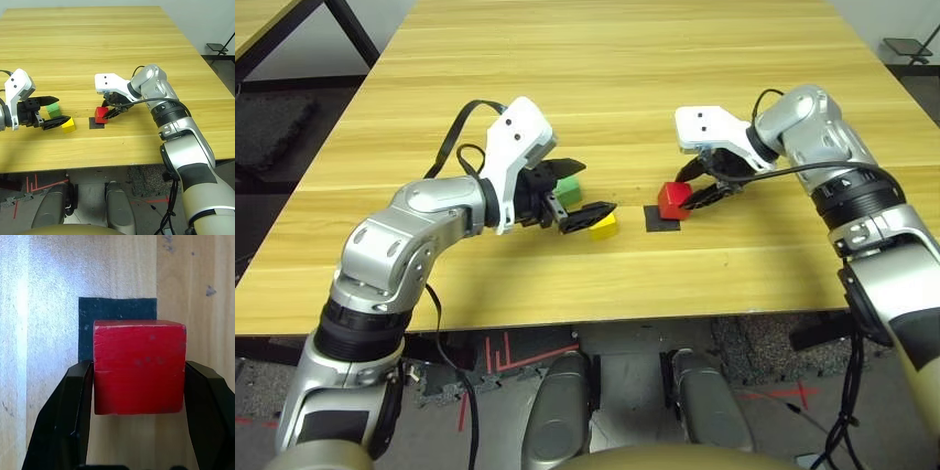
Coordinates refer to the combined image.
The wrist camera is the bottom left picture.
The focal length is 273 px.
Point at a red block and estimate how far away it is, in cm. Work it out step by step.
Location: (140, 370)
Edge pixels: (94, 367), (184, 367)
Apparent size = 184 − 94 = 90 px
Actual size ≈ 3.8 cm
Distance from the camera = focal length × actual size ÷ apparent size = 273 × 3.8 ÷ 90 = 11.5 cm
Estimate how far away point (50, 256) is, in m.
0.17
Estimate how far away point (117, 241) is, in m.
0.17
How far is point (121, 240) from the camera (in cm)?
17.0
